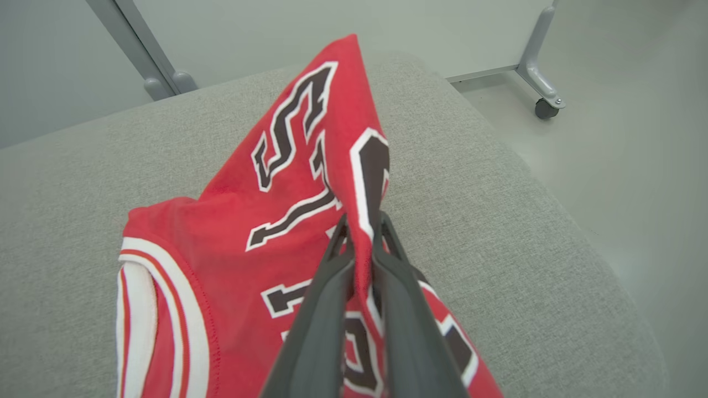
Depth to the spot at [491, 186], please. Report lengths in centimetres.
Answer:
24.9 cm
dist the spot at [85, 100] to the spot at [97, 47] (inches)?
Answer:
5.5 in
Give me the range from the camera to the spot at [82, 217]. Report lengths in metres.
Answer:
0.236 m
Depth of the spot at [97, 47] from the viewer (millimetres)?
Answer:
528 mm
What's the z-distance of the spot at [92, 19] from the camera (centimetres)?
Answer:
49.1 cm
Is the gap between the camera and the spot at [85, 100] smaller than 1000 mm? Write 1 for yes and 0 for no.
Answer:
1
